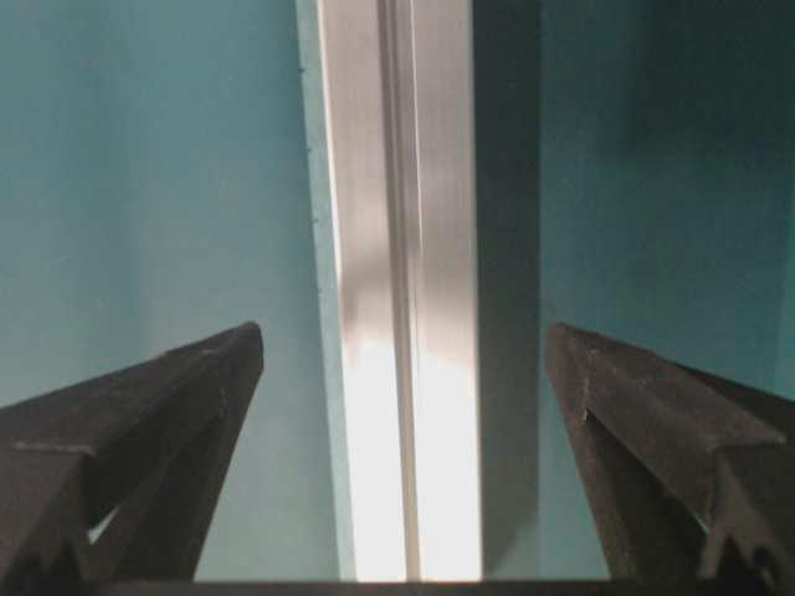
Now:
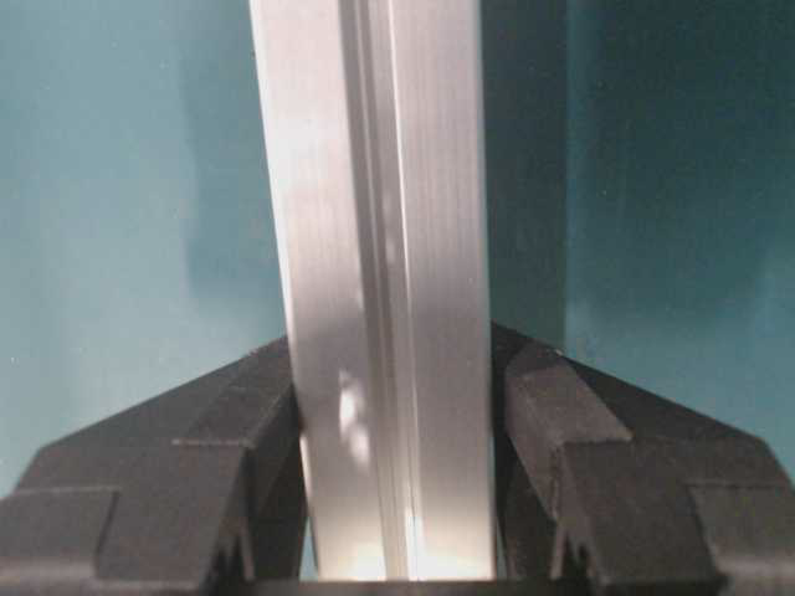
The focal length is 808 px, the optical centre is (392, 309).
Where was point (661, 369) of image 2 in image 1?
[606, 319]
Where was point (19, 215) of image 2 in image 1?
[110, 186]
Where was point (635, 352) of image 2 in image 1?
[586, 304]
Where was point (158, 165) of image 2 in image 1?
[220, 150]
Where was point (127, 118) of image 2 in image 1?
[198, 113]
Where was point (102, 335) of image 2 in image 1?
[169, 284]
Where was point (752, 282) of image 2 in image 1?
[675, 250]
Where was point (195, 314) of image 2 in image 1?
[243, 268]
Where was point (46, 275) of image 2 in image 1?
[128, 234]
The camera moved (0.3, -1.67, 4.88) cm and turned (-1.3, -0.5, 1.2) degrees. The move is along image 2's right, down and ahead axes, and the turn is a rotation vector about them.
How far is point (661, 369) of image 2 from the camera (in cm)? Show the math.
In image 1: (606, 319)
Lens distortion: small
Corrected for the turn = (606, 319) rotated by (1.3, 0.5, -1.2) degrees = (614, 296)
Parallax in y = 296 − 369 = -73 px
Pixels from centre = 296 − 309 = -13 px
Depth = (focal length × move down − pixels from centre × move ahead) / parallax = (808 × (-1.67) − (-13) × 4.88) / (-73) = (-1349.36 − (-63.44)) / (-73) = -1285.92 / (-73) = 17.6 cm
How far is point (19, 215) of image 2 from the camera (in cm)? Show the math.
In image 1: (110, 186)
Lens distortion: small
Corrected for the turn = (110, 186) rotated by (1.3, 0.5, -1.2) degrees = (114, 173)
Parallax in x = 114 − 19 = 95 px
Pixels from centre = 114 − 392 = -278 px
Depth = (focal length × move right − pixels from centre × move ahead) / parallax = (808 × 0.3 − (-278) × 4.88) / 95 = (242.4 − (-1356.64)) / 95 = 1599.04 / 95 = 16.8 cm
